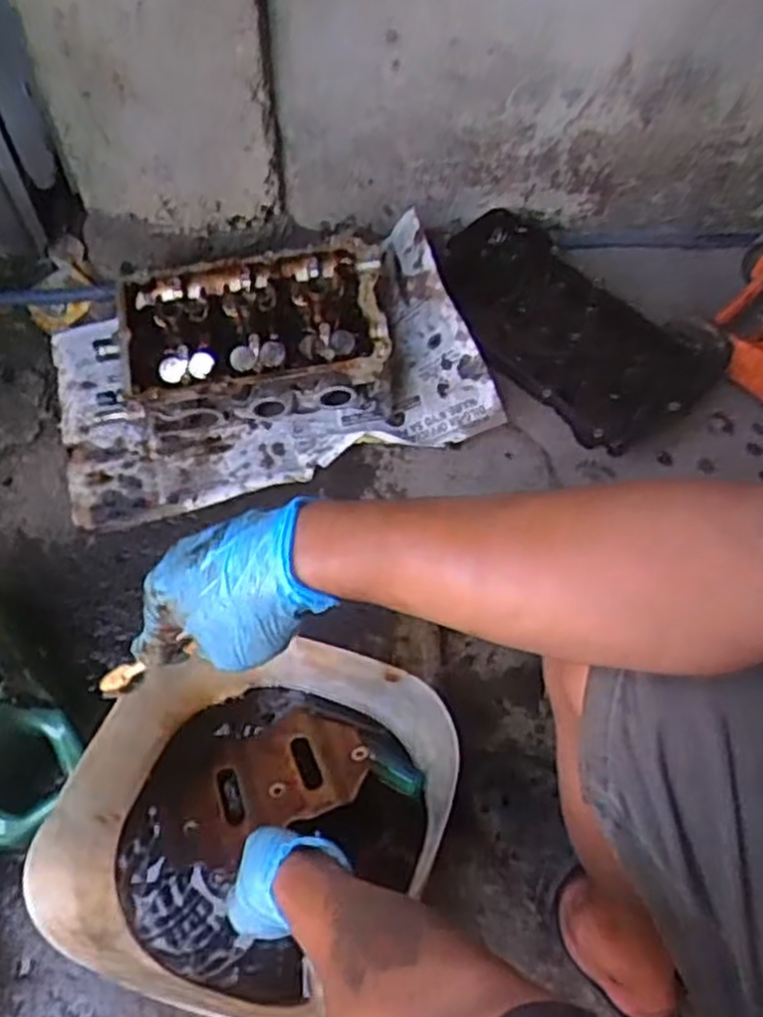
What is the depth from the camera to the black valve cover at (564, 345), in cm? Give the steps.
Edge pixels: (436, 259), (686, 413)
Real size across the line of sight ~ 36.7 cm
Size in the image = sqrt((686 - 436)**2 + (413 - 259)**2) = 294 px
Focal length ~ 800 px
Distance from the camera = focal length * real size / size in the image = 800 * 36.7 / 294 = 99.9 cm
